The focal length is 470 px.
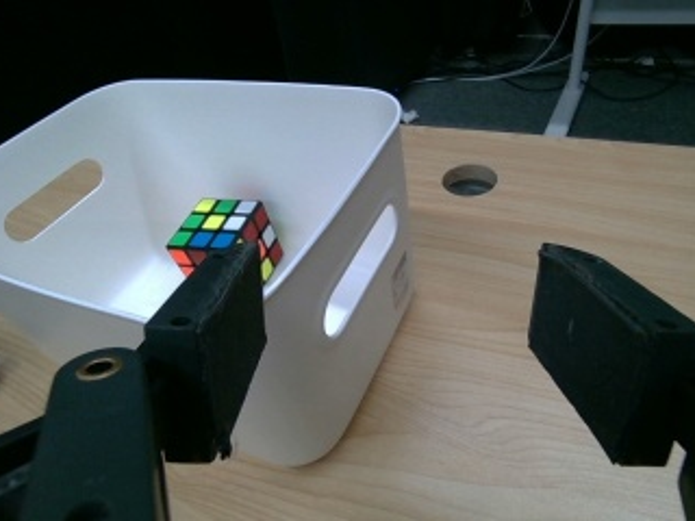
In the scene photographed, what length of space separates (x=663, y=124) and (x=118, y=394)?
180.4 centimetres

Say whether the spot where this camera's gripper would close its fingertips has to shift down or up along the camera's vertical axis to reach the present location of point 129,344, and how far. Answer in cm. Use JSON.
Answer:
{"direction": "down", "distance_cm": 2.9}

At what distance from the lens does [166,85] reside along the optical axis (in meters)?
0.347

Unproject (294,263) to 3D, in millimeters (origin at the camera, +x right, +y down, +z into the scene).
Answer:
(-20, 1, 177)

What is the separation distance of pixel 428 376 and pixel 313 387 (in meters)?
0.103

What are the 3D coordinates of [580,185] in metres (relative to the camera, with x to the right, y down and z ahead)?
(0.200, -0.064, 0.398)

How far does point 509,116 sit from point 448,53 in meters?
0.559

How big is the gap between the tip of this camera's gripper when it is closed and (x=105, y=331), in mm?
148

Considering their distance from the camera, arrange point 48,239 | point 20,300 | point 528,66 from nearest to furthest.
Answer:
1. point 20,300
2. point 48,239
3. point 528,66

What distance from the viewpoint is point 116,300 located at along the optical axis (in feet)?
1.283

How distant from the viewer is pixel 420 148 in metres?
0.485

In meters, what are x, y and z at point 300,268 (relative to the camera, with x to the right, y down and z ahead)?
(-0.018, 0.003, 0.181)

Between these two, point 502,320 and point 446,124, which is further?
point 446,124

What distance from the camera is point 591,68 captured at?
178.7 cm

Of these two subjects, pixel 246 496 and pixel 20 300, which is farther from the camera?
pixel 246 496

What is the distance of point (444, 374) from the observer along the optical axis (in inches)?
11.70

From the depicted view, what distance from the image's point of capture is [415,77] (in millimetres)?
1940

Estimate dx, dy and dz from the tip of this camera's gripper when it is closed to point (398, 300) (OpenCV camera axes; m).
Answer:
(0.021, 0.019, 0.190)

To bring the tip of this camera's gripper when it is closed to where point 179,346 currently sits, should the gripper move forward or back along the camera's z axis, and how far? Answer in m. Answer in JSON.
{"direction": "back", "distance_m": 0.043}

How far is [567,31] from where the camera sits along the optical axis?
184.0 centimetres

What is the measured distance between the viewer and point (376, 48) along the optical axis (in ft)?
5.326

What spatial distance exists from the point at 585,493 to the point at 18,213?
612mm

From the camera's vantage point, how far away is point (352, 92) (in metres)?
0.277

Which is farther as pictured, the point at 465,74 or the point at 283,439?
the point at 465,74

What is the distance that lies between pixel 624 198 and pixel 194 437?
399 mm

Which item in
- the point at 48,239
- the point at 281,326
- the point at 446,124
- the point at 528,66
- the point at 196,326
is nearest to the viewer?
the point at 196,326

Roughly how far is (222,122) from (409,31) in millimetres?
1687
